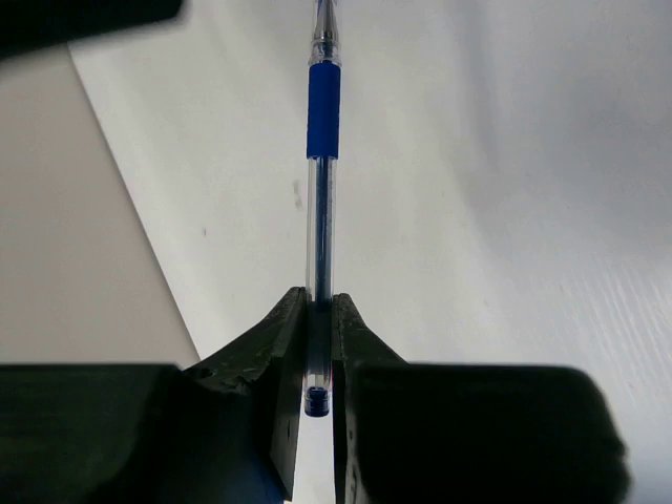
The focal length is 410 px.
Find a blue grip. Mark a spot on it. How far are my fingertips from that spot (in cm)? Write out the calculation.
Where the fingertips would meet: pixel (319, 301), depth ≈ 14.9 cm
Blue grip: pixel (326, 74), depth ≈ 12.8 cm
Forward = object depth - fingertip depth = 12.8 - 14.9 = -2.1 cm
Right of the fingertips ≈ 0.3 cm
Down from the fingertips ≈ -7.3 cm
Distance = √(forward² + right² + down²) = √((-2.1)² + 0.3² + (-7.3)²) = 7.6 cm
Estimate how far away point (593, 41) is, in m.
0.20
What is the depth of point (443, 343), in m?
0.31
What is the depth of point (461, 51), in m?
0.24
